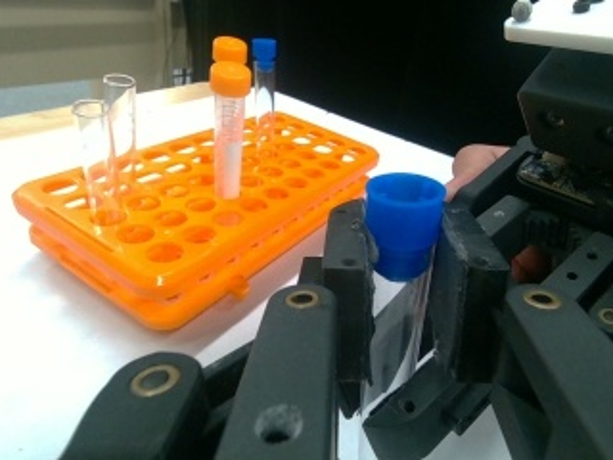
<question>hey, in this photo is the blue-capped tube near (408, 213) on the left or right side of the orange rack near (167, 257)? Format: JSON</question>
<answer>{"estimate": "right"}</answer>
<question>Is the orange cap near (228, 71) too wide to be grasped by fingers that can open only to 0.32 in? Format: JSON</question>
<answer>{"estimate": true}</answer>
<question>To head to the orange rack near (167, 257), should the orange cap near (228, 71) move down or up in the image? Format: JSON</question>
<answer>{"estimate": "down"}</answer>
<question>Horizontal direction for moving the blue-capped tube to the orange cap near (228, 71)? (left/right)
Format: JSON</question>
<answer>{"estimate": "left"}</answer>
<question>Using the blue-capped tube as the baseline, is the orange cap near (228, 71) closer to the camera or farther from it? Format: JSON</question>
<answer>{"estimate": "farther"}</answer>
<question>To get to the blue-capped tube, which way along the depth axis does the orange rack near (167, 257) move, closer to the camera or farther from it? Format: JSON</question>
<answer>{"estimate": "closer"}</answer>
